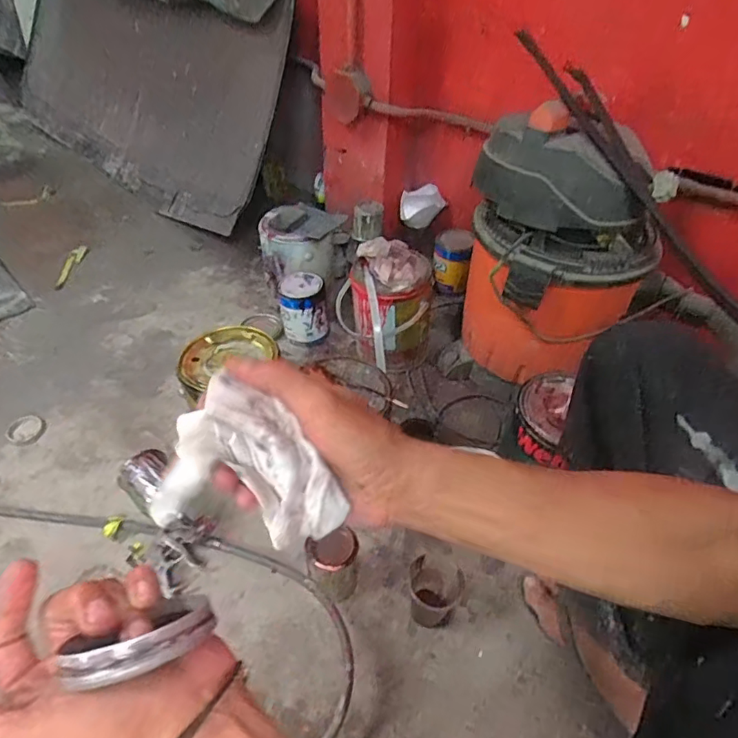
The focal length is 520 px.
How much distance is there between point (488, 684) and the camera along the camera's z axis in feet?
2.331

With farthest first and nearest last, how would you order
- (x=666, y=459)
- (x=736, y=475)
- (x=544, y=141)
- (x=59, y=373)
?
(x=59, y=373)
(x=544, y=141)
(x=666, y=459)
(x=736, y=475)

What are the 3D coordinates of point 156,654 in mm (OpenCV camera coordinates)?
(-99, 133, 247)

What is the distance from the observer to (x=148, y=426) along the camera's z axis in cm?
102.2

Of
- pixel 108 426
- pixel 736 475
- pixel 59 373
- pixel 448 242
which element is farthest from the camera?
pixel 448 242

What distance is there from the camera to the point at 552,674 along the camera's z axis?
0.713 metres

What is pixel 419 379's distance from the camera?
1.105 metres

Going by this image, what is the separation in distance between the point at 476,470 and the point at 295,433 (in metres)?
0.117

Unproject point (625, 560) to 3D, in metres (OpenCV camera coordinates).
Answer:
(0.159, 0.119, 0.325)

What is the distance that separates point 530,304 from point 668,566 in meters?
0.607

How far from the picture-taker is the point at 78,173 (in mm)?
1862

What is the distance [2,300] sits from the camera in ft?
4.341

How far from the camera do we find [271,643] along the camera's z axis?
2.427ft

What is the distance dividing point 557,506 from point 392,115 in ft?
3.748

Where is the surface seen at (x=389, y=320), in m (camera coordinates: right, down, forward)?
(0.041, -0.095, 1.023)

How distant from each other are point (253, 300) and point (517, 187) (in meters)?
0.758

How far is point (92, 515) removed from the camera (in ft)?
2.835

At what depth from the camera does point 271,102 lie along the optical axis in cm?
125.0

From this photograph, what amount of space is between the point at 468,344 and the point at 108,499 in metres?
0.721

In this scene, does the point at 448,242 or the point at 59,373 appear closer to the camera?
the point at 59,373

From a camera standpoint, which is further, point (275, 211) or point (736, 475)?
point (275, 211)

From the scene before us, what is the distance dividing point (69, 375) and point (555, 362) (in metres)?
1.006

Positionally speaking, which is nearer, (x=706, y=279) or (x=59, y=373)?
(x=706, y=279)
